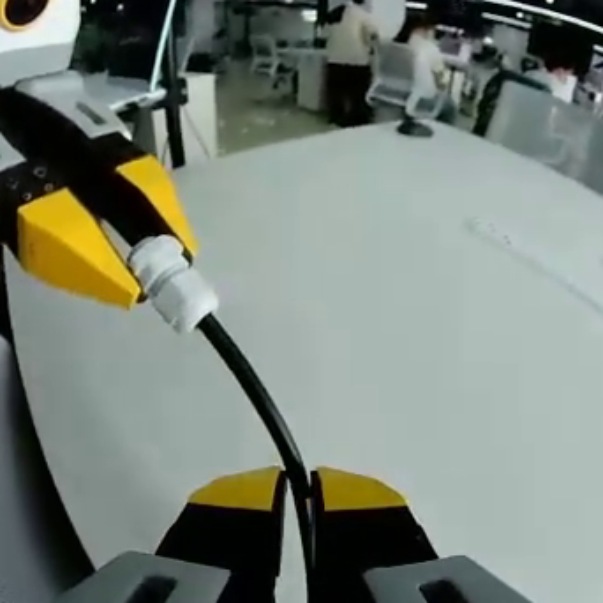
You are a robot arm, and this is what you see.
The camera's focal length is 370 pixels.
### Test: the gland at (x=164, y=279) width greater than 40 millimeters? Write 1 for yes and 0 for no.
0

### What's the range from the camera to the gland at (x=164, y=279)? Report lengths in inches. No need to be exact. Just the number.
4

